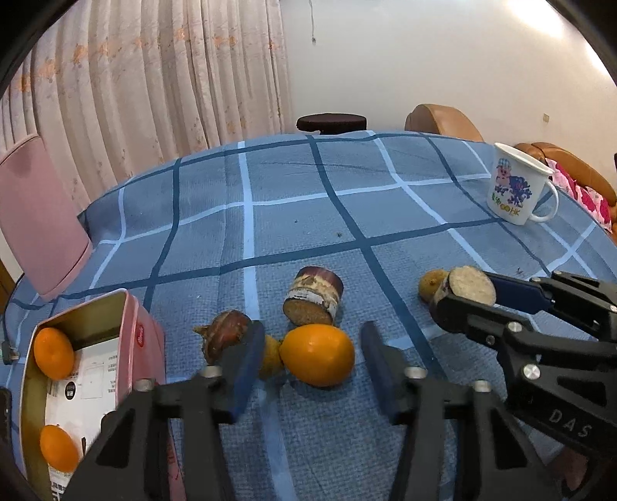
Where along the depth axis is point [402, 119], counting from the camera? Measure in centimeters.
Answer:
roughly 197.9 cm
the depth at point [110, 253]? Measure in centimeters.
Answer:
roughly 24.0 cm
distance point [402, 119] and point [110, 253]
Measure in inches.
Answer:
roughly 102.3 in
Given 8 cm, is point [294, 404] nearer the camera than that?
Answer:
no
